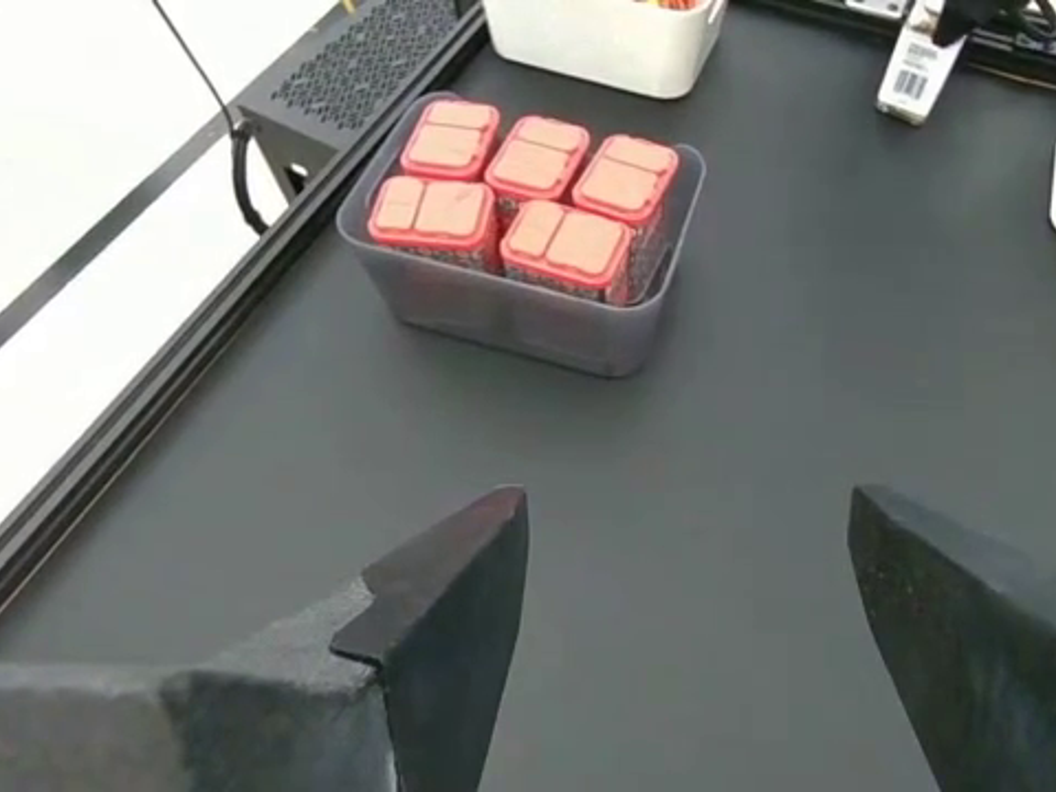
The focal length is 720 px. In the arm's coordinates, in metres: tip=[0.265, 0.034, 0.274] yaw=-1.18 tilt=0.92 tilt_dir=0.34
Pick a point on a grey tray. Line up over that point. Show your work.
Grey tray: pixel (535, 331)
Where the gripper would land: (607, 755)
Offset right in the picture: about -0.046 m
Offset up in the picture: about 0.224 m
Picture right, in the arm's axes = (cos(yaw), sin(yaw)) = (cos(-1.18), sin(-1.18)) = (0.381, -0.925)
Picture up, in the arm's axes = (-sin(yaw), cos(yaw)) = (0.925, 0.381)
Move = offset right * picture right + offset up * picture up = -0.046 * (0.381, -0.925) + 0.224 * (0.925, 0.381) = (0.190, 0.128) m
Goal = tip + move = (0.265, 0.034) + (0.190, 0.128) = (0.455, 0.162) m
Distance to move = sqrt(0.190^2 + 0.128^2) = 0.229 m
Lined up already (within 0.02 m)? 0.229 >= 0.02, so no
